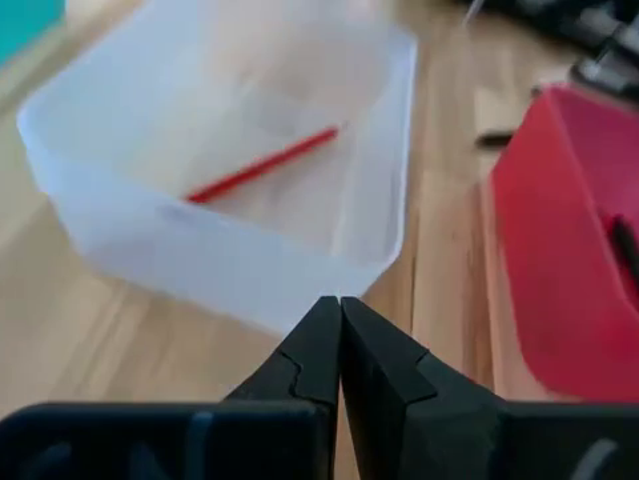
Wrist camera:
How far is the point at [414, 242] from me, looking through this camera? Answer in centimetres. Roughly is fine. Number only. 25
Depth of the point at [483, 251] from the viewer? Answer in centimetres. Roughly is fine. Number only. 27
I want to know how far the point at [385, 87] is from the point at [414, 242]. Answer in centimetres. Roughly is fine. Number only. 10
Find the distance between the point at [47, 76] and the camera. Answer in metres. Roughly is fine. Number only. 0.24
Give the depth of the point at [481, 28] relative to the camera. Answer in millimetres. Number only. 504
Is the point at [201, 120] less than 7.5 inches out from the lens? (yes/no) No
